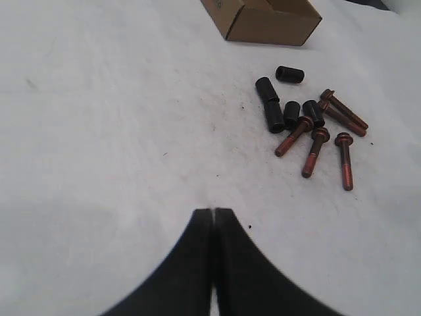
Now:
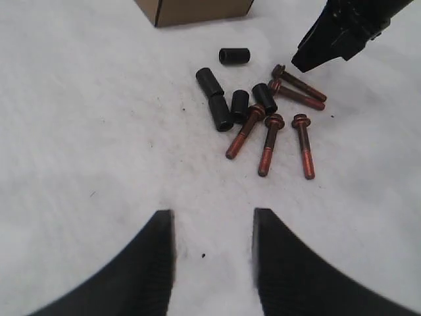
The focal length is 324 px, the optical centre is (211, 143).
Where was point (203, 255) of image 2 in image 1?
[250, 227]
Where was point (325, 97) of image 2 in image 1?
[366, 126]
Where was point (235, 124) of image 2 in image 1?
[284, 130]
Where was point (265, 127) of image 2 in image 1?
[310, 138]
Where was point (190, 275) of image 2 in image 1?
hidden
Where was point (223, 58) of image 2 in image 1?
[280, 74]
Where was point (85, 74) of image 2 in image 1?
[166, 63]
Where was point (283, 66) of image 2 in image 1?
[332, 91]
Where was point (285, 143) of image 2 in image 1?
[327, 155]
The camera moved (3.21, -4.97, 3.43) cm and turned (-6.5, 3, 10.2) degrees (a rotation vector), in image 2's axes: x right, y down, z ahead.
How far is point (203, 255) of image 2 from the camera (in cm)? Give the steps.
In image 1: (250, 227)
Lens distortion: small
Corrected for the turn = (250, 227) rotated by (6.5, -3, -10.2) degrees = (243, 182)
Parallax in y = 182 - 255 = -73 px
Pixels from centre = 182 - 143 = 39 px
Depth = (focal length × move down - pixels from centre × move ahead) / parallax = (324 × (-4.97) - 39 × 3.43) / (-73) = (-1610.28 - 133.77) / (-73) = -1744.05 / (-73) = 23.9 cm
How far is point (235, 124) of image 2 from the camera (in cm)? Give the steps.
In image 1: (284, 130)
Lens distortion: small
Corrected for the turn = (284, 130) rotated by (6.5, -3, -10.2) degrees = (261, 82)
Parallax in y = 82 - 124 = -42 px
Pixels from centre = 82 - 143 = -61 px
Depth = (focal length × move down - pixels from centre × move ahead) / parallax = (324 × (-4.97) - (-61) × 3.43) / (-42) = (-1610.28 - (-209.23)) / (-42) = -1401.05 / (-42) = 33.4 cm
